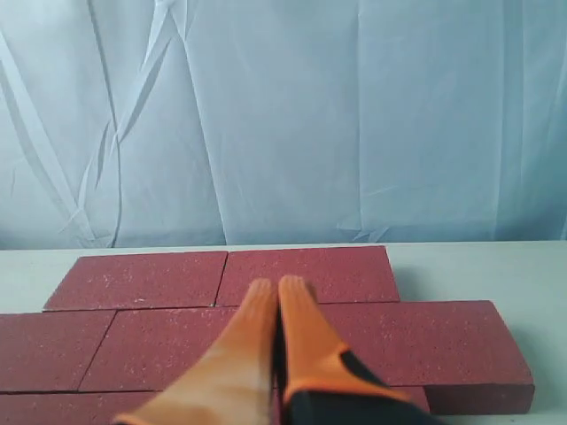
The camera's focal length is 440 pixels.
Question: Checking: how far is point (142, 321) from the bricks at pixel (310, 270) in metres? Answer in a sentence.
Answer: Going straight from point (142, 321) to the bricks at pixel (310, 270) covers 0.23 m.

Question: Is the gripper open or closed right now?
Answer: Closed, or very nearly

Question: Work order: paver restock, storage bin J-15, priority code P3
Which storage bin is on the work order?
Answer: J-15

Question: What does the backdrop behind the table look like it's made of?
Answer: It looks like a thin, creased plastic or fabric sheet.

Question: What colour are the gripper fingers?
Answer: Orange

